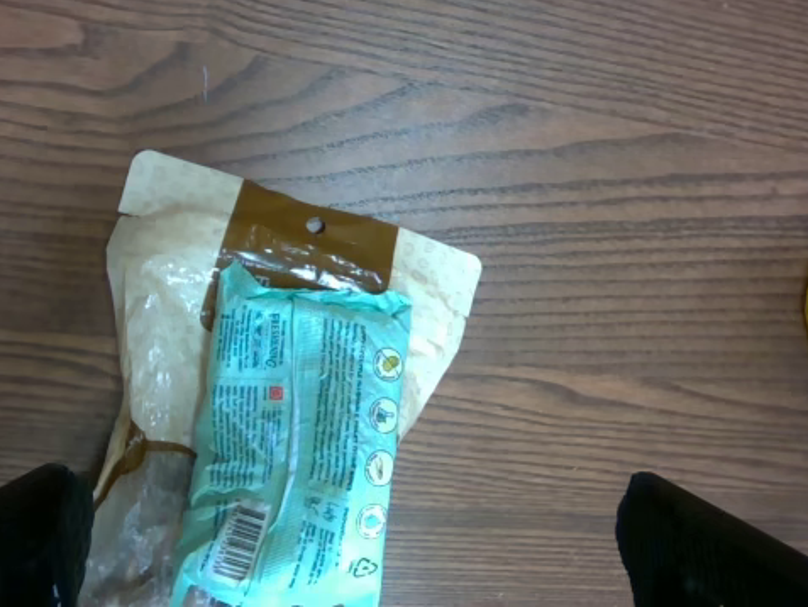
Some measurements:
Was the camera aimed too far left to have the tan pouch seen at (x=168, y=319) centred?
no
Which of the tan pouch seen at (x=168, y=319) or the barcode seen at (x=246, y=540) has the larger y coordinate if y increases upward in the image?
the tan pouch
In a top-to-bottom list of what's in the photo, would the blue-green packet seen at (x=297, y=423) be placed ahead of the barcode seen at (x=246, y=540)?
yes
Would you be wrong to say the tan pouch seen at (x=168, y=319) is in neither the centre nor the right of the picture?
no
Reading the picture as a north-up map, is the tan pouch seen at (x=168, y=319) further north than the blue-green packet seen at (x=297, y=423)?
yes
